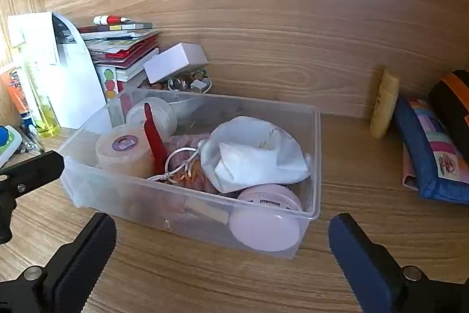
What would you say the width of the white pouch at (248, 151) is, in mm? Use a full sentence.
The physical width of the white pouch at (248, 151) comes out to 89 mm.
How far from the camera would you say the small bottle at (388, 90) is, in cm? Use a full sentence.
The small bottle at (388, 90) has a depth from the camera of 31.7 cm.
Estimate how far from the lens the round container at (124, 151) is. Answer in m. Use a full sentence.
From where the picture was taken, the round container at (124, 151) is about 0.253 m away.
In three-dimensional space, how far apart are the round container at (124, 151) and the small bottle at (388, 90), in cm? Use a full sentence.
The real-world distance between the round container at (124, 151) and the small bottle at (388, 90) is approximately 34.6 cm.
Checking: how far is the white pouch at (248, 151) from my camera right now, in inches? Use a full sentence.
Relative to the camera, the white pouch at (248, 151) sits at a depth of 8.7 in.
